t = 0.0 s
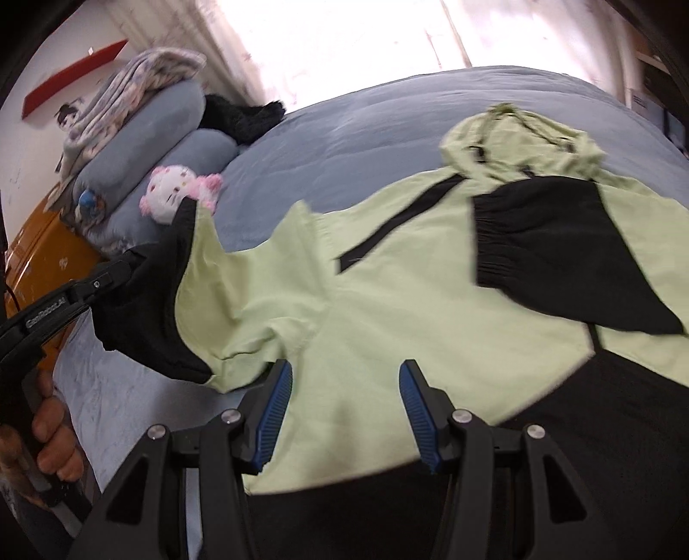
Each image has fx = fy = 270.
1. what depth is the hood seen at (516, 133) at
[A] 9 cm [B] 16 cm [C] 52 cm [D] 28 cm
D
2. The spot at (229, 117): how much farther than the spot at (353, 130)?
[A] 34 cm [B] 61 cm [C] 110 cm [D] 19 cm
A
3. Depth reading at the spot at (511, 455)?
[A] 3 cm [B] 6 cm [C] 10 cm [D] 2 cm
B
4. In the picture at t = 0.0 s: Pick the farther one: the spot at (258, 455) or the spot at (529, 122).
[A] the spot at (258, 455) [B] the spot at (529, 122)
B
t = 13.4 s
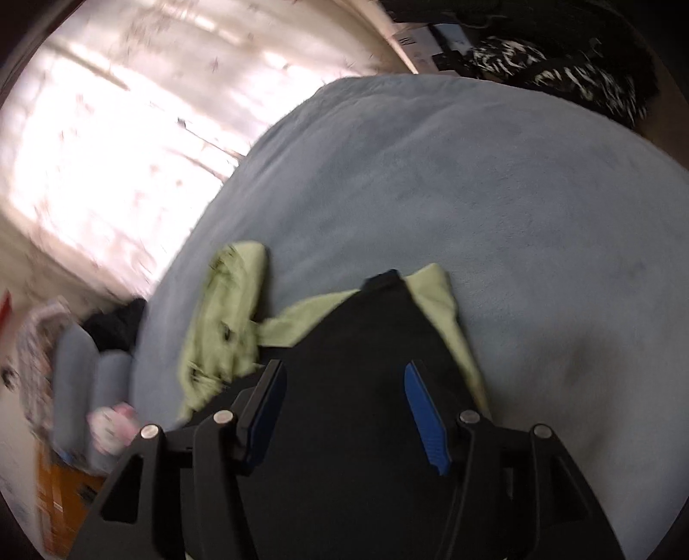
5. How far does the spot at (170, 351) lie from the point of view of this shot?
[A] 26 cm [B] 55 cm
B
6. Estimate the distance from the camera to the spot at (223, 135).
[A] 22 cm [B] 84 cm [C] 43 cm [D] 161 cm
B
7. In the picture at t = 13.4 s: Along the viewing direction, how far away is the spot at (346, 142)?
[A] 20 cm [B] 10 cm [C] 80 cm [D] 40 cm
D
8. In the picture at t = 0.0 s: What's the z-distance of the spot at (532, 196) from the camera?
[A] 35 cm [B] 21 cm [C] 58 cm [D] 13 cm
B
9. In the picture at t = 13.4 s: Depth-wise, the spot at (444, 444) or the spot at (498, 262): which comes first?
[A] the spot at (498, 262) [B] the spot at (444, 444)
B
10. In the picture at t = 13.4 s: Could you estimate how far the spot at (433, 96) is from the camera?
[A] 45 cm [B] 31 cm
B
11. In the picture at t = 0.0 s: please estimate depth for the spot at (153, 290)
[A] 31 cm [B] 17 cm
B
